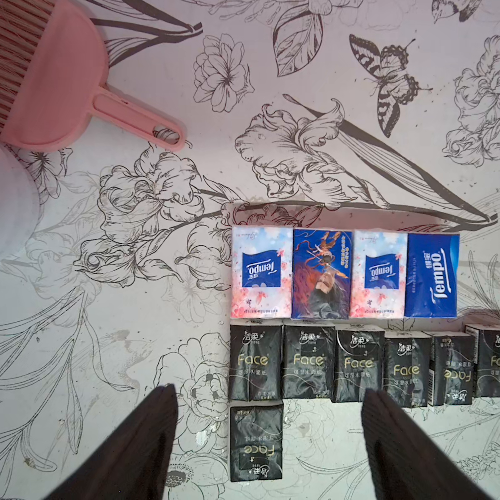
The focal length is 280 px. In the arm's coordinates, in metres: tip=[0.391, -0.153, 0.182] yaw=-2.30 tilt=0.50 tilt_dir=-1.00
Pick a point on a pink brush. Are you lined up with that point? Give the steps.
Pink brush: at (22, 70)
Where the gripper would land: (248, 311)
Gap right in the image ≈ -0.184 m
Gap up in the image ≈ 0.188 m
Image right, in the arm's axes = (cos(yaw), sin(yaw)) = (cos(-2.30), sin(-2.30)) = (-0.666, -0.746)
Image up, in the arm's axes = (-sin(yaw), cos(yaw)) = (0.746, -0.666)
Move = gap right × image right + gap up × image up = -0.184 × (-0.666, -0.746) + 0.188 × (0.746, -0.666) = (0.263, 0.012) m
Target = tip + move = (0.391, -0.153) + (0.263, 0.012) = (0.654, -0.141) m
Distance to move = √(0.263² + 0.012²) = 0.263 m
Lined up (within 0.02 m)? 0.263 ≥ 0.02, so no
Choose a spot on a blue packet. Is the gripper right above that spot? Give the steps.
Blue packet: at (433, 251)
Where the gripper would land: (248, 311)
Gap right in the image ≈ 0.167 m
Gap up in the image ≈ 0.047 m
Image right, in the arm's axes = (cos(yaw), sin(yaw)) = (cos(-2.30), sin(-2.30)) = (-0.666, -0.746)
Image up, in the arm's axes = (-sin(yaw), cos(yaw)) = (0.746, -0.666)
Move = gap right × image right + gap up × image up = 0.167 × (-0.666, -0.746) + 0.047 × (0.746, -0.666) = (-0.076, -0.156) m
Target = tip + move = (0.391, -0.153) + (-0.076, -0.156) = (0.315, -0.309) m
Distance to move = √((-0.076)² + (-0.156)²) = 0.174 m
Lined up (within 0.02 m)? 0.174 ≥ 0.02, so no
